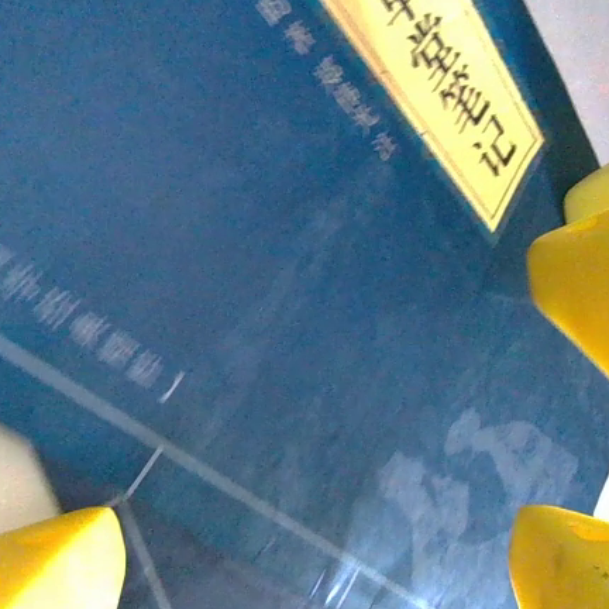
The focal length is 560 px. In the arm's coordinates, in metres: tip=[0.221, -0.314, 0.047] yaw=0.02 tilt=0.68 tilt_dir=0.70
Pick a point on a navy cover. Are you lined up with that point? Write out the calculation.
Navy cover: at (222, 274)
Where the gripper would land, going straight down: (265, 502)
Gap right in the image ≈ -0.009 m
Gap up in the image ≈ 0.045 m
Image right, in the arm's axes = (cos(yaw), sin(yaw)) = (cos(0.02), sin(0.02)) = (1.000, 0.020)
Image up, in the arm's axes = (-sin(yaw), cos(yaw)) = (-0.020, 1.000)
Move = gap right × image right + gap up × image up = -0.009 × (1.000, 0.020) + 0.045 × (-0.020, 1.000) = (-0.010, 0.045) m
New position = tip + move = (0.221, -0.314) + (-0.010, 0.045) = (0.211, -0.269) m
Length of the move = √((-0.010)² + 0.045²) = 0.046 m
Lined up (within 0.02 m)? 0.046 ≥ 0.02, so no
